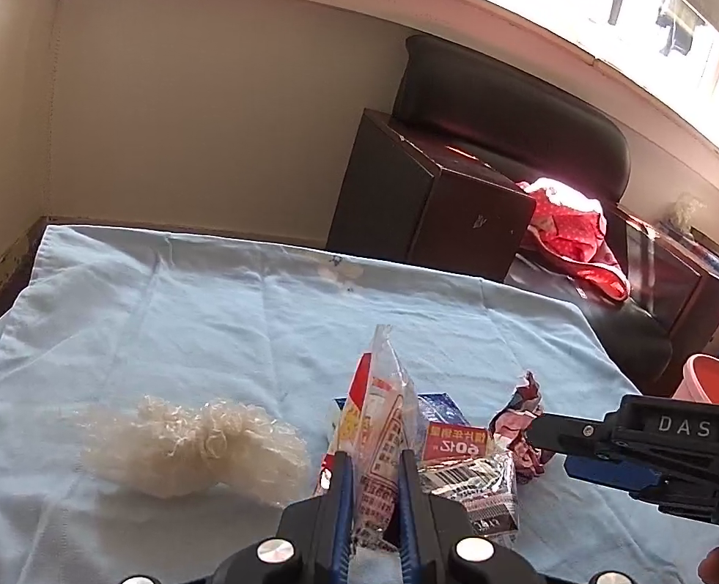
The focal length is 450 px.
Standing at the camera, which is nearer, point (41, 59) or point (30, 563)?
point (30, 563)

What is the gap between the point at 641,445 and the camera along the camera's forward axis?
0.14m

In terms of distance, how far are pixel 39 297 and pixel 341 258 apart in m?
0.25

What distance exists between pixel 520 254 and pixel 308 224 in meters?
0.72

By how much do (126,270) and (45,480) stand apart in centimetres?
18.6

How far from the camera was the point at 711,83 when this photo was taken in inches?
55.24

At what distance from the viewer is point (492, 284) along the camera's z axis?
1.454ft

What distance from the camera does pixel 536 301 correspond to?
0.45 m

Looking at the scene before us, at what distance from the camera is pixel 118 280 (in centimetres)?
30.0

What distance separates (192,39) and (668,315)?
1.44 metres

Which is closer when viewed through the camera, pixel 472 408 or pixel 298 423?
pixel 298 423

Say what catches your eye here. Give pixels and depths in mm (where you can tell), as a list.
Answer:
- clear crinkled plastic wad (193, 449)
- dark cabinet (424, 207): 682 mm

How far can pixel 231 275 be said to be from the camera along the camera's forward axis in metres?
0.35

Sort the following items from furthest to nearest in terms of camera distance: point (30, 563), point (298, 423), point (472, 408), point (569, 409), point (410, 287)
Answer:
point (410, 287) → point (569, 409) → point (472, 408) → point (298, 423) → point (30, 563)

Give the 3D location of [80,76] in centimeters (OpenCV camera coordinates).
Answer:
(-79.1, -64.6, 101.1)

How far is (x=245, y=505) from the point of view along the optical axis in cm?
18.2

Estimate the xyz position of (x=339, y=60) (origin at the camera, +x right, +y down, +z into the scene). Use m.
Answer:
(-0.060, -0.662, 1.168)

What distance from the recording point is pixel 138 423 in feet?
0.54
